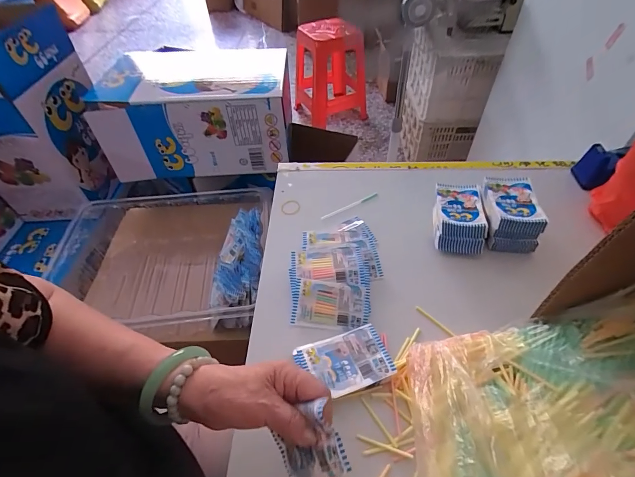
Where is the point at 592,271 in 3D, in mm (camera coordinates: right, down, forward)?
(266, 32, 327)

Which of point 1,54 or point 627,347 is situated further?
point 1,54

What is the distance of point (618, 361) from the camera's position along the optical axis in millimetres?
335

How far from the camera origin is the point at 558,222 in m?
0.627

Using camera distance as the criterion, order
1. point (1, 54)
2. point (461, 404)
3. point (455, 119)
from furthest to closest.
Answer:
point (455, 119) > point (1, 54) > point (461, 404)

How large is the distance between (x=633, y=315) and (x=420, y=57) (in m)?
1.336

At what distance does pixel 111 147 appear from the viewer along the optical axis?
0.883 metres

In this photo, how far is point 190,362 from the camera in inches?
12.22

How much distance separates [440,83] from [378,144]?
600 mm

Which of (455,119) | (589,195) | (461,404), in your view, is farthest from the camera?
(455,119)

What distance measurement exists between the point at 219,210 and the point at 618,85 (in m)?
1.363

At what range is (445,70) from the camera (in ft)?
4.167

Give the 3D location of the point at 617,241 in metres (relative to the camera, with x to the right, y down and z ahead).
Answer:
(0.258, 0.002, 0.290)

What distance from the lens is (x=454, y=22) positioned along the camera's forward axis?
1.198 metres

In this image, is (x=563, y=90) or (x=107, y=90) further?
(x=563, y=90)

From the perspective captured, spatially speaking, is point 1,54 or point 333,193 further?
point 1,54

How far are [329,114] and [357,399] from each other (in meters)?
1.894

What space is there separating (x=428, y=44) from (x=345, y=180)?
1.002 m

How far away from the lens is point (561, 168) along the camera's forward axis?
0.658m

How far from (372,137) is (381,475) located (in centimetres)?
177.7

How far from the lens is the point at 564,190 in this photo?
627 millimetres

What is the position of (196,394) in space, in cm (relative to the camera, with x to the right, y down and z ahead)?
(-10.5, 13.5, 29.3)

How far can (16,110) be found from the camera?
749 millimetres
